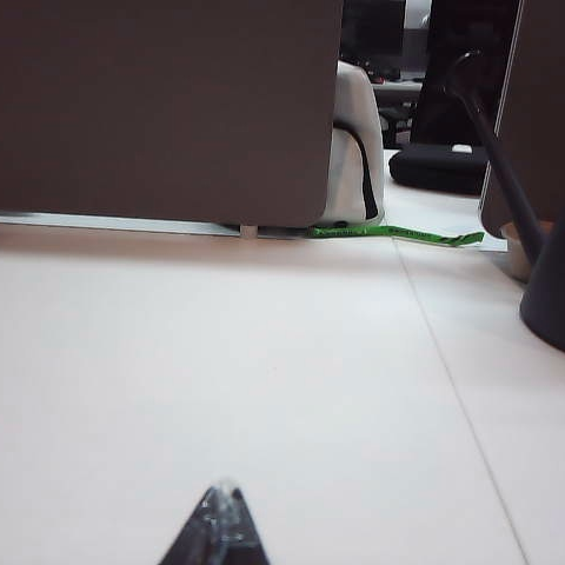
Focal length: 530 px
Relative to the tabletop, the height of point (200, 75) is 205 millimetres.
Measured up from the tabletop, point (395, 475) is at 0 millimetres.
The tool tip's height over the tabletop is 176 millimetres.
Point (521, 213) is 86 millimetres above the tabletop.
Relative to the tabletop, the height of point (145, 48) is 231 millimetres.
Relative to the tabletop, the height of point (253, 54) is 229 millimetres.
